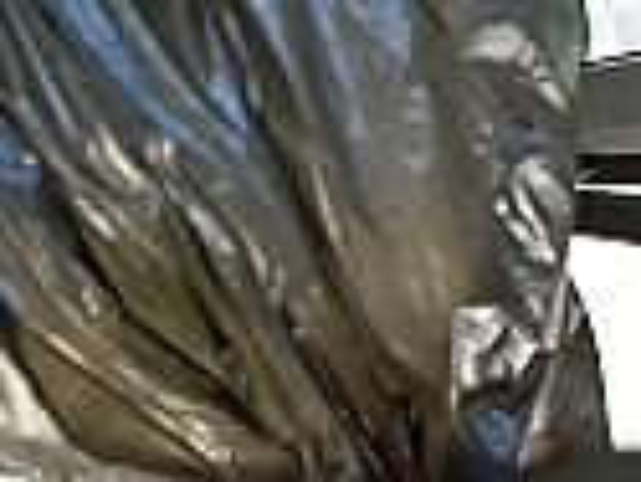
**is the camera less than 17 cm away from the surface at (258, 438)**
yep

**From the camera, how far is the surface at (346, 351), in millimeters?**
~131 mm

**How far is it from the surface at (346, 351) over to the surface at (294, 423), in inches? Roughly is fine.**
~1 in

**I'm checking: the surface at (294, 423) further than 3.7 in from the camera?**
yep

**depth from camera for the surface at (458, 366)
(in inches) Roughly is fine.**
~5 in

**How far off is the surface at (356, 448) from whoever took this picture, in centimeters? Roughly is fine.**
~13 cm

